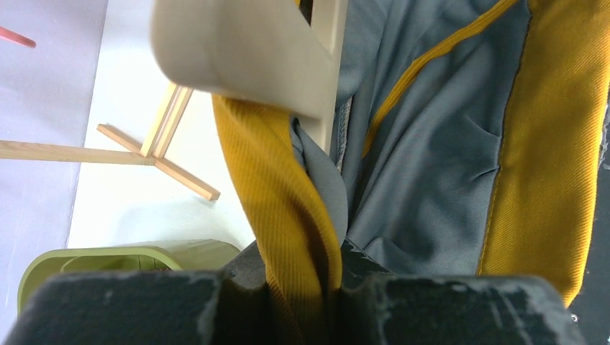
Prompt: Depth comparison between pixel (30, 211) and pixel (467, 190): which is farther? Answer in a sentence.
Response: For pixel (30, 211) versus pixel (467, 190), the deeper object is pixel (30, 211).

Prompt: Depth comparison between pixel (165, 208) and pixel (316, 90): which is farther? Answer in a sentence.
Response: For pixel (165, 208) versus pixel (316, 90), the deeper object is pixel (165, 208).

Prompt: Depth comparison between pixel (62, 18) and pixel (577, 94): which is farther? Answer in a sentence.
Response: For pixel (62, 18) versus pixel (577, 94), the deeper object is pixel (62, 18).

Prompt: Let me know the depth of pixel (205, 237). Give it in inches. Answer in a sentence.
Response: The range from the camera to pixel (205, 237) is 20.3 inches.

